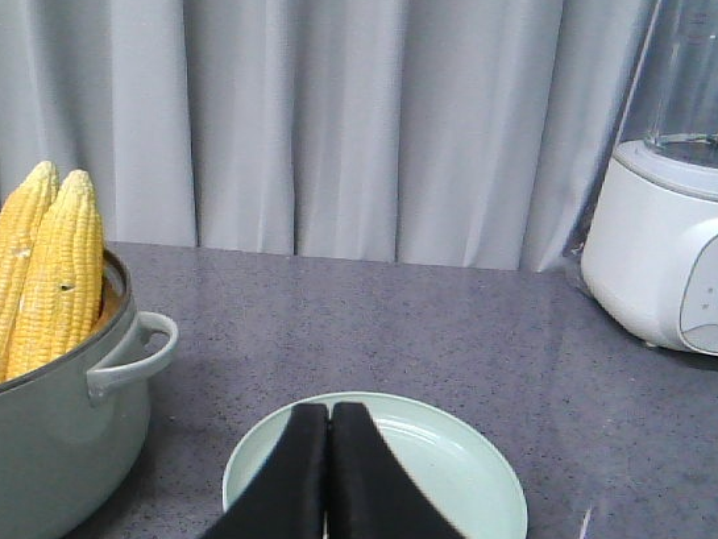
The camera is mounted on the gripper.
Query: Please report the distance between the lens and the pot located at [16, 460]. [cm] Format: JSON
Result: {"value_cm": 34.8}
Query: Tell the distance of the fingers tips to the white plate located at [449, 460]. [cm] Format: JSON
Result: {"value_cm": 38.2}
Query: How far left/right must the TCP travel to sit in line with the pot located at [16, 460]? [cm] Format: JSON Use signs: + is left.
Result: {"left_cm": 16.5}
